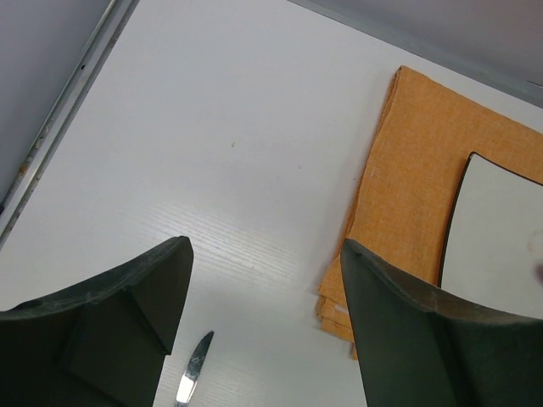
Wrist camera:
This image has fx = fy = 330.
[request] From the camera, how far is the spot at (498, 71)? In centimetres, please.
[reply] That's 52 centimetres.
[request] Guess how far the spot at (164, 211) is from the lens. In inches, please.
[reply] The spot at (164, 211) sits about 16 inches away.
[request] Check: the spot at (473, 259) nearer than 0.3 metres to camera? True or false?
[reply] false
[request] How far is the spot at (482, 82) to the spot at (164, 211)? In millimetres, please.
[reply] Close to 506 millimetres.
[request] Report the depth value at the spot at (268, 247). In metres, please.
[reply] 0.41 metres or so.
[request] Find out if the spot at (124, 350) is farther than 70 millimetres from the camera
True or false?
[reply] true
